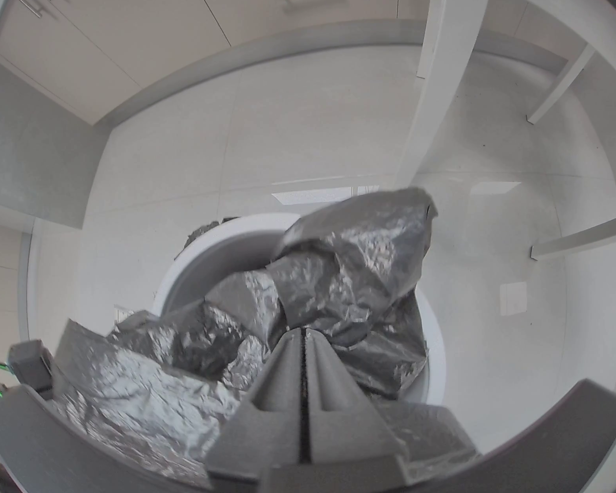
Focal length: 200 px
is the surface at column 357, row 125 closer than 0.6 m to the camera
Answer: yes
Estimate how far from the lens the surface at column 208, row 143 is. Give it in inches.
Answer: 18.8 in
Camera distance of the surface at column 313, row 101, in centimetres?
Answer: 43.0 cm
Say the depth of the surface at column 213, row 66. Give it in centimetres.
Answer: 47.8 cm
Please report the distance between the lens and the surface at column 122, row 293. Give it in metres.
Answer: 0.477 m
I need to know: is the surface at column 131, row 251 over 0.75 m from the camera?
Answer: no
